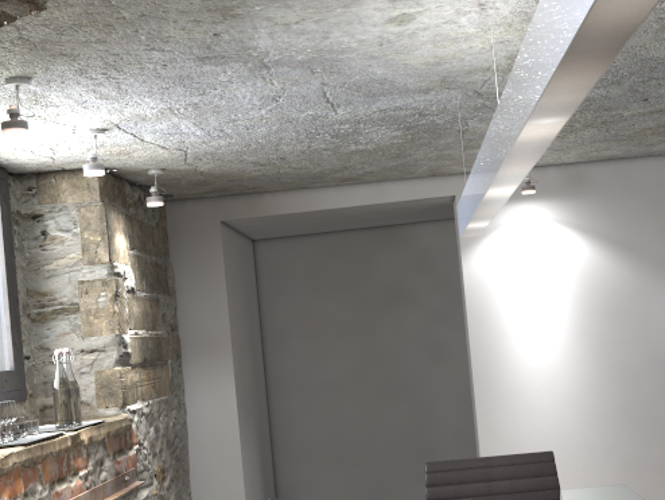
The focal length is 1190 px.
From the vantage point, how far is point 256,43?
3366 mm

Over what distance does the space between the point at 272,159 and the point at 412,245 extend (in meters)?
2.56

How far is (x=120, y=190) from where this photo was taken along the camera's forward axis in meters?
5.54

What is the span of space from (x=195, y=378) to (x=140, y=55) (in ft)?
11.1

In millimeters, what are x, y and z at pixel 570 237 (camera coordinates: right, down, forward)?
(1297, -67, 6457)

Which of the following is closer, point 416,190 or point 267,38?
point 267,38

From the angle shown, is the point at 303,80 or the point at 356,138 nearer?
the point at 303,80

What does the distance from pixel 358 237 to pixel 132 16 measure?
496 cm

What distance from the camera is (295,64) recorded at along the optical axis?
3.65 metres

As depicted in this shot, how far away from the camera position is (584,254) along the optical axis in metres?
6.45

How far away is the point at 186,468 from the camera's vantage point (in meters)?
6.38

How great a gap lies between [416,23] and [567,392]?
141 inches

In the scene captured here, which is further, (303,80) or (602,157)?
(602,157)

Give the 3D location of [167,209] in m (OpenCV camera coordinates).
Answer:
(-0.90, -0.22, 6.60)

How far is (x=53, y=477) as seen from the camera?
13.2ft

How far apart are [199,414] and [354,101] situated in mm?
2756

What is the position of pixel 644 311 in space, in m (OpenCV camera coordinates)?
(1.70, 0.34, 6.41)

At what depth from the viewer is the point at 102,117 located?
4.22 meters

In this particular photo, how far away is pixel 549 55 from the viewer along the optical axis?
5.09 ft

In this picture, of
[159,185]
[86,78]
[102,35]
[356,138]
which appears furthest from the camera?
[159,185]

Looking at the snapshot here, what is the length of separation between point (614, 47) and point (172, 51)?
2136mm

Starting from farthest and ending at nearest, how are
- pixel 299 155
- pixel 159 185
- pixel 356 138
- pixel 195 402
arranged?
pixel 195 402
pixel 159 185
pixel 299 155
pixel 356 138

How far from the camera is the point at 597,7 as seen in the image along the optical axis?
123 centimetres
